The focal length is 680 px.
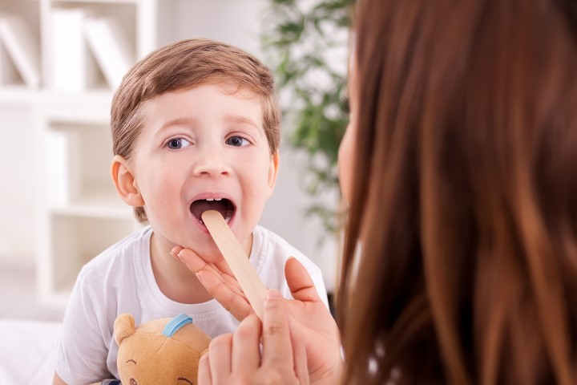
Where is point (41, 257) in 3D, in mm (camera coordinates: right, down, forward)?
(-879, 232, 2428)

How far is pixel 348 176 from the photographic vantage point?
2.17 feet

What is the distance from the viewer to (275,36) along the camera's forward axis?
2.35m

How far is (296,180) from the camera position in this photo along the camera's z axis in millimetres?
2709

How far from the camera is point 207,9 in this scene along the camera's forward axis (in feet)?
8.45

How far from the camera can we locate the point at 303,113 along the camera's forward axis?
2223 mm

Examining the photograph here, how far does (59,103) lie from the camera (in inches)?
87.4

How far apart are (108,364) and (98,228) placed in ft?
5.49

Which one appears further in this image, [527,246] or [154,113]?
[154,113]

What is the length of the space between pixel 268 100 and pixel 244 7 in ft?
5.61

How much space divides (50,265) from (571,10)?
7.35ft

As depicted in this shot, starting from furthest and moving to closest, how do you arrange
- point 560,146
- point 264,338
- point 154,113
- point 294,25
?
1. point 294,25
2. point 154,113
3. point 264,338
4. point 560,146

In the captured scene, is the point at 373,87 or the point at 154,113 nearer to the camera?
the point at 373,87

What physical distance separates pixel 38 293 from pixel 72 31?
1.09 metres

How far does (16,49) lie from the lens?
2330 mm

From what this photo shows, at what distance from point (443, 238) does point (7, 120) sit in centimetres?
265

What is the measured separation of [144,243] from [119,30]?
4.63 ft

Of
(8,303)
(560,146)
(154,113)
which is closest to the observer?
(560,146)

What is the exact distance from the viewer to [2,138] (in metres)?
2.86

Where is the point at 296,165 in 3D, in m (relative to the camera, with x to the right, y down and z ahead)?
(0.03, -0.10, 2.64)

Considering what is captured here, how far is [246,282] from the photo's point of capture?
2.59 ft

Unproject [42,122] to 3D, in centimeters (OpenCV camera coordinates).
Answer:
(-81, -23, 225)

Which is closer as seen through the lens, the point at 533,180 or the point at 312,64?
the point at 533,180
